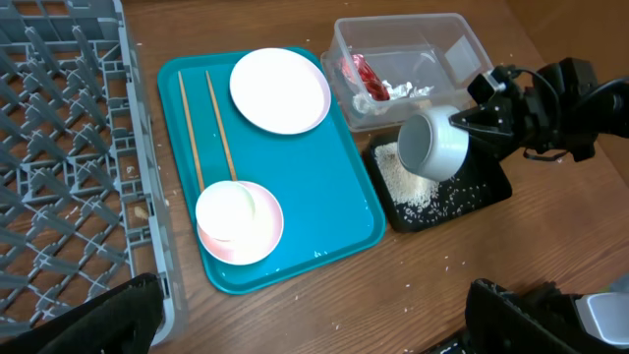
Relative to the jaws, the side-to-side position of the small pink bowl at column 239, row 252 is 10.4 cm to the left.
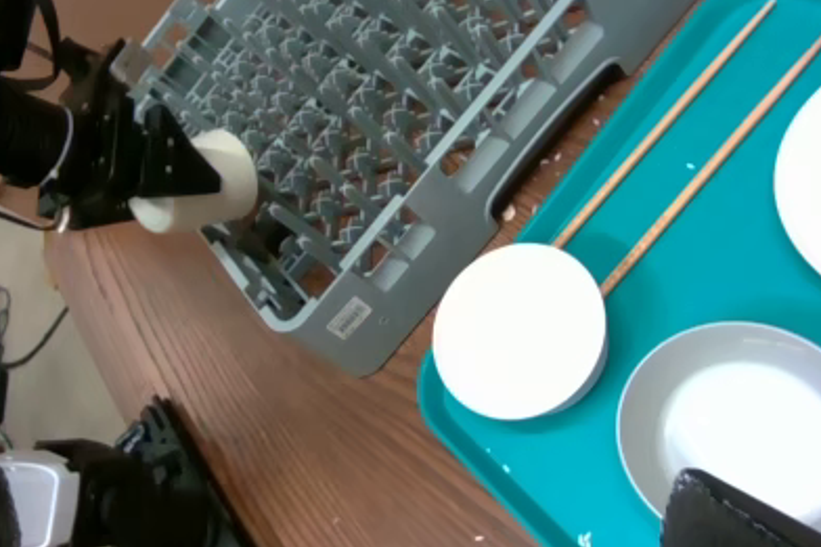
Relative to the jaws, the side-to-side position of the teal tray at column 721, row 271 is 24.5 cm to the right.
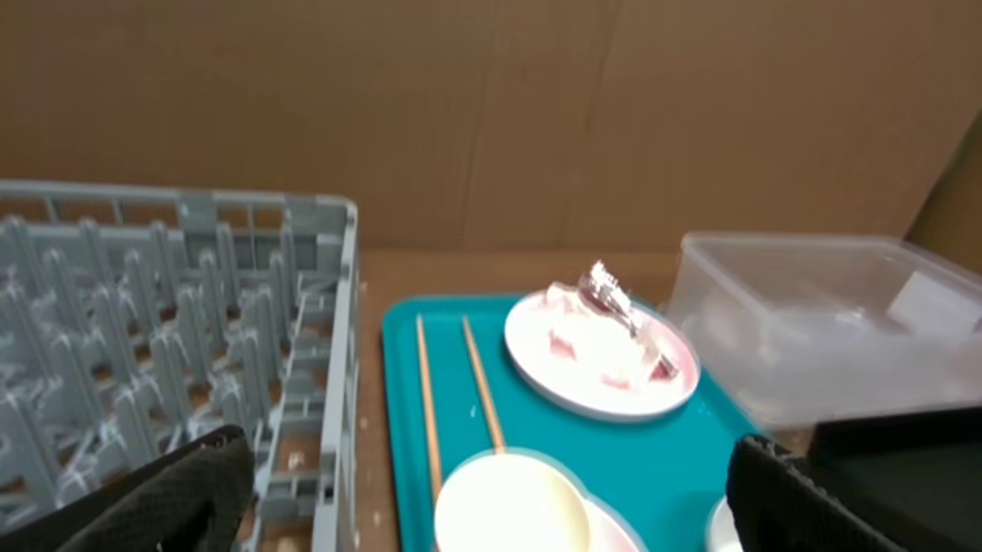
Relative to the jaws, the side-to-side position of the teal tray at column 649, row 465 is 12.3 cm to the right.
